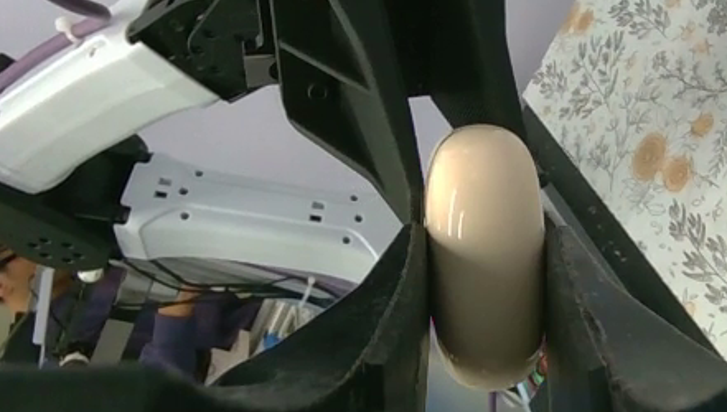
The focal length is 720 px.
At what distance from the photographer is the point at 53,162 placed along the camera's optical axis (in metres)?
0.451

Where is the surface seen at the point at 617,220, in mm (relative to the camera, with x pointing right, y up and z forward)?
(198, -12, 536)

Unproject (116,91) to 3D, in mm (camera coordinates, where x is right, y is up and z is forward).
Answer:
(-122, 59, 384)

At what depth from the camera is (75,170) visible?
48.9 cm

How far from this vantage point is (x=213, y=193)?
512 mm

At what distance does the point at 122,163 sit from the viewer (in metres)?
0.509

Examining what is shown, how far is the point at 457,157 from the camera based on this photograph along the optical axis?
13.5 cm

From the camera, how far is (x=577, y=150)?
0.623 m

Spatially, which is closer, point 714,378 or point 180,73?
point 714,378

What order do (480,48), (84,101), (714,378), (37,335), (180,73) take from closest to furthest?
(714,378), (480,48), (180,73), (84,101), (37,335)

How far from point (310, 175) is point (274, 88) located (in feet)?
0.371

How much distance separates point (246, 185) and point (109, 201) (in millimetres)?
86

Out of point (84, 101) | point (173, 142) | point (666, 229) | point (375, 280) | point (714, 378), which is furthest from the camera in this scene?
point (173, 142)

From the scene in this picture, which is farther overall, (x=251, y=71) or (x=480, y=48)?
(x=251, y=71)

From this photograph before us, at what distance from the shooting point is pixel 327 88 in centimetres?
21.0

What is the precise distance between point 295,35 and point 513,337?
0.375ft

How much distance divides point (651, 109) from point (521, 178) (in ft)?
1.503

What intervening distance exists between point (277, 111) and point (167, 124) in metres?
0.114

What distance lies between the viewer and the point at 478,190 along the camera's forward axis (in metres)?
0.130

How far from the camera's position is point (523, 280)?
0.420 ft

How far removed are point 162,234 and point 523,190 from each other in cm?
40.8

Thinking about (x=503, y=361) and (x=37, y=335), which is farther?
(x=37, y=335)

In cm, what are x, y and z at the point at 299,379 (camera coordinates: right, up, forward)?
(-0.6, -1.7, 7.5)
